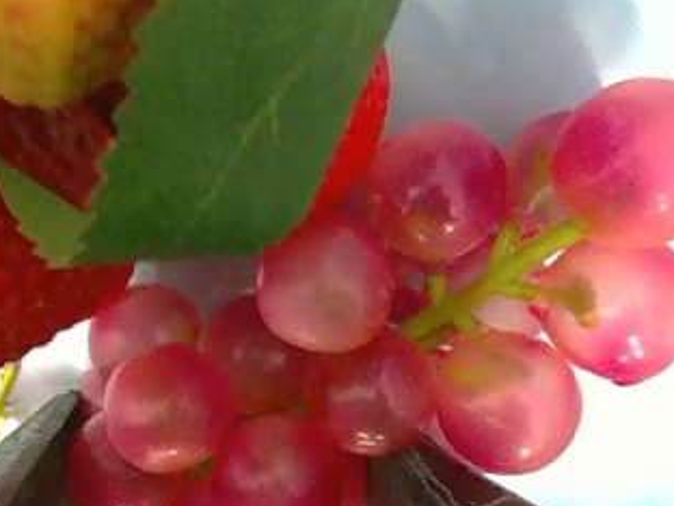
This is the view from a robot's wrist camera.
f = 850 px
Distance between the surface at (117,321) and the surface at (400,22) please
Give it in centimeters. approx. 5.8cm
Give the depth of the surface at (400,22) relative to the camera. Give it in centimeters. approx. 11.7cm
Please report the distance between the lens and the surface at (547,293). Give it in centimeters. approx. 11.3cm
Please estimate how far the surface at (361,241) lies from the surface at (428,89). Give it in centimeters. approx. 2.8cm
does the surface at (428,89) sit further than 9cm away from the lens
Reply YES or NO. YES
